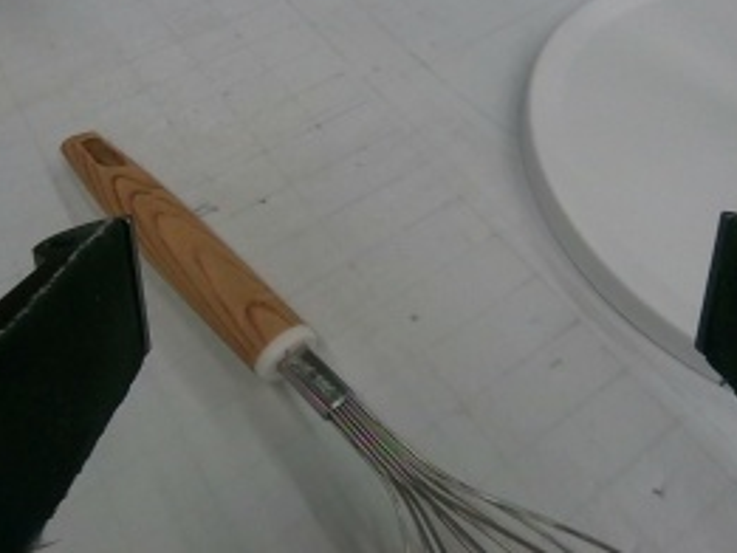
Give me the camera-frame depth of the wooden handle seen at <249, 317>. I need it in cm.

16.8

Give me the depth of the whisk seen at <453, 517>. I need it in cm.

15.9

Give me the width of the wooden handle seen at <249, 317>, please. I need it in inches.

0.8

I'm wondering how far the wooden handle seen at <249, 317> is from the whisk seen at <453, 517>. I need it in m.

0.075

